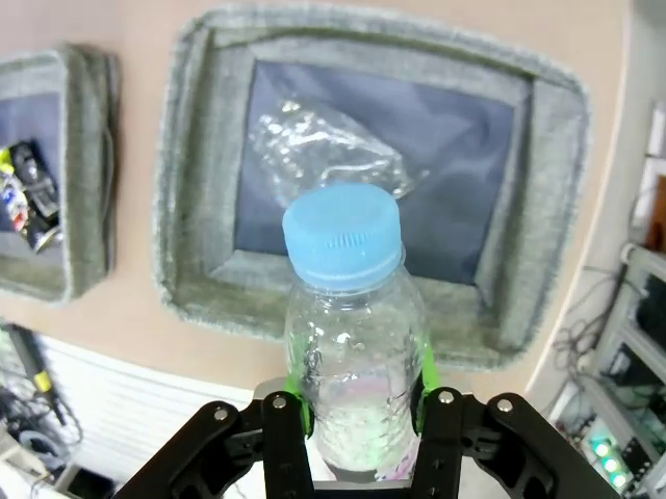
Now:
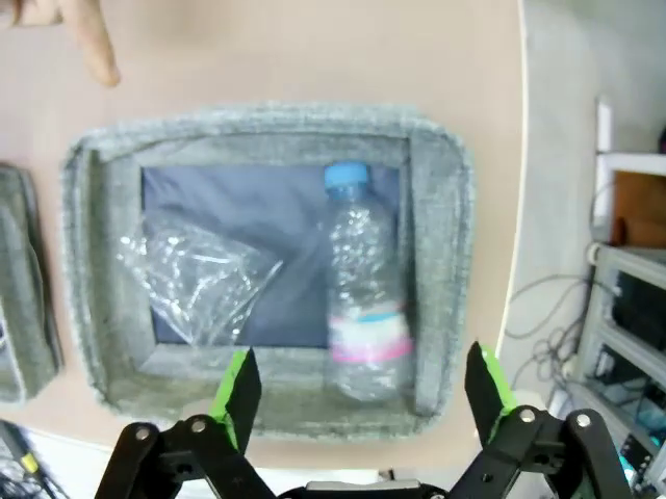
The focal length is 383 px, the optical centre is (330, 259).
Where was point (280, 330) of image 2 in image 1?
hidden
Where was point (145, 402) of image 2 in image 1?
[216, 308]
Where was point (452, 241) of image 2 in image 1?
[565, 180]
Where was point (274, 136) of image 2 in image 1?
[403, 52]
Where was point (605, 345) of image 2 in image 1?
[624, 345]
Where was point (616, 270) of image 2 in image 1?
[647, 273]
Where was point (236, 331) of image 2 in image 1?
hidden
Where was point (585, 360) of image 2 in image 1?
[602, 356]
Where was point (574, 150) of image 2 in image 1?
[625, 147]
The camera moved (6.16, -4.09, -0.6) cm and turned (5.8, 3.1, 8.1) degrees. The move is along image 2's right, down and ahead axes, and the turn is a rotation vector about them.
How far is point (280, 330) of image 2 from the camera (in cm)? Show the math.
Same point in image 1: hidden, so can't triangulate
Depth ≈ 32.3 cm
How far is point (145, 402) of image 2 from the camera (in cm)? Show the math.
Same point in image 1: (216, 308)
Lens distortion: too large to triangulate
Depth ≈ 27.3 cm
